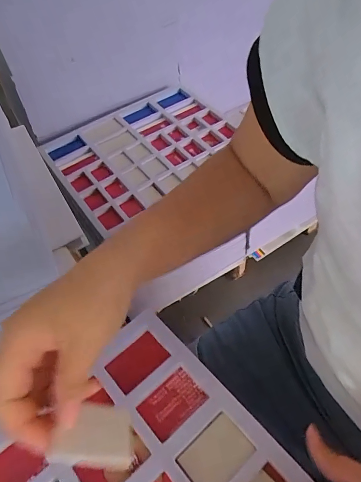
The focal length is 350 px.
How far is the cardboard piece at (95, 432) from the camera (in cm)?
23.4
